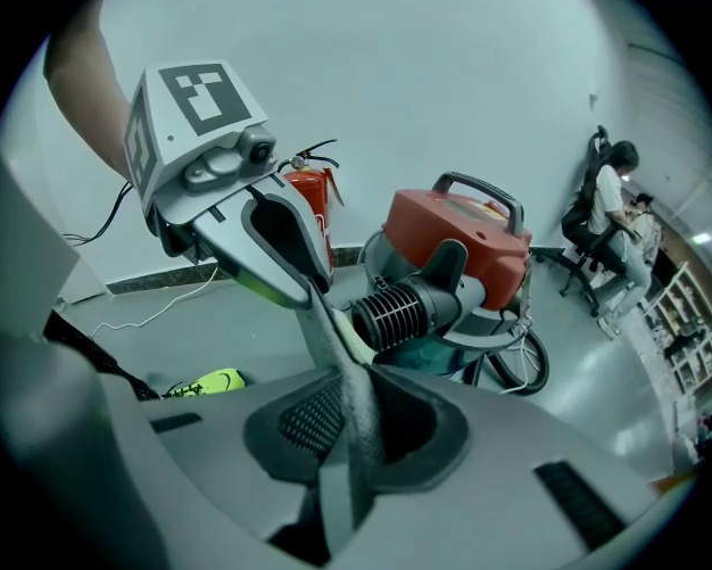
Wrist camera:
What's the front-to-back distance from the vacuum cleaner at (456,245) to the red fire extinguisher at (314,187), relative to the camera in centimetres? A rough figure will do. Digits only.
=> 28
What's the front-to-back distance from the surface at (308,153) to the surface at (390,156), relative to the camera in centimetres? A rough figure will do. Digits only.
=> 11
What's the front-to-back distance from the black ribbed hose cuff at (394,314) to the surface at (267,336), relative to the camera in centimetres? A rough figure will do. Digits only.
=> 38
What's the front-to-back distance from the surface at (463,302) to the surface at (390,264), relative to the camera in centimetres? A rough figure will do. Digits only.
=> 8
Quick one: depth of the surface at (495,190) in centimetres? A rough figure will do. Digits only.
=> 16
